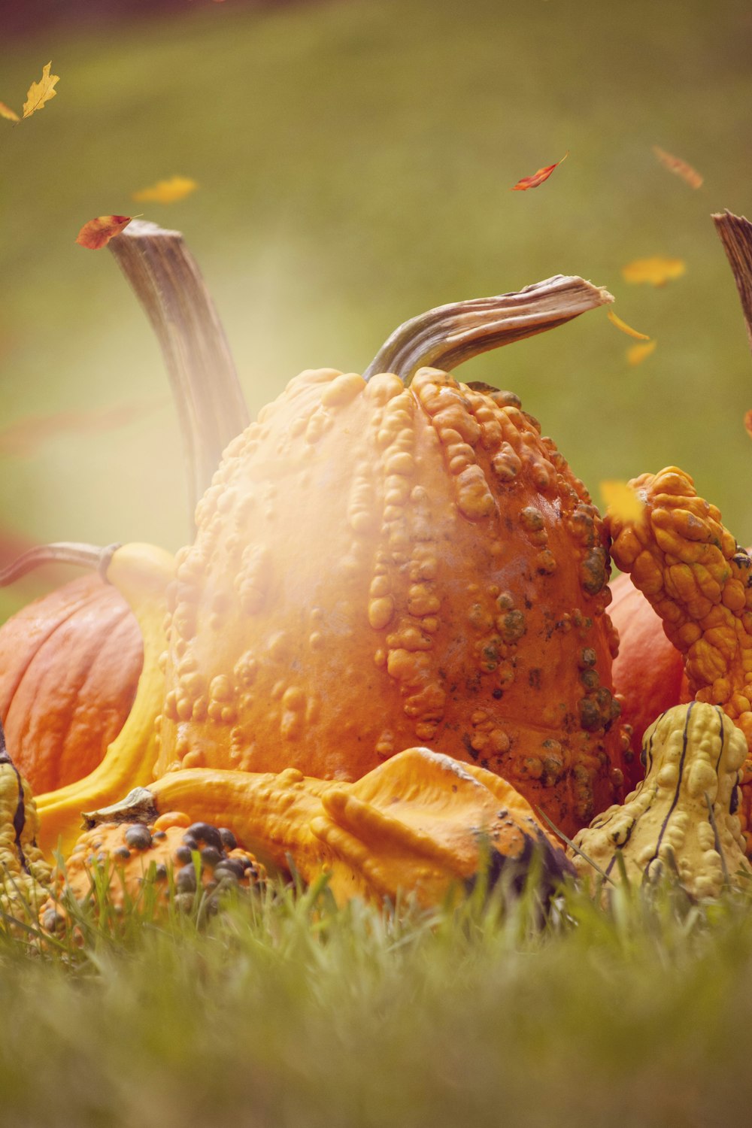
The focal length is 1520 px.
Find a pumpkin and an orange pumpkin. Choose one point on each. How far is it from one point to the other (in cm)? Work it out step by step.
Pumpkin: at (399, 590), depth ≈ 69.2 cm
Orange pumpkin: at (643, 667), depth ≈ 83.3 cm
Difference in the image plane ≈ 14.3 cm
Depth difference = 83.3 - 69.2 = 14.1 cm
Distance = √(difference in the image plane² + depth difference²) = √(14.3² + 14.1²) = 20.1 cm
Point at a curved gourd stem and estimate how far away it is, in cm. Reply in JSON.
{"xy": [186, 344], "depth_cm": 89.0}
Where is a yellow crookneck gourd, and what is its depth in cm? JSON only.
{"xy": [368, 826], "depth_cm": 60.1}
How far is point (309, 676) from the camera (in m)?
0.69
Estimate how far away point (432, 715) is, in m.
0.69
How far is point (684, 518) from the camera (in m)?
0.74
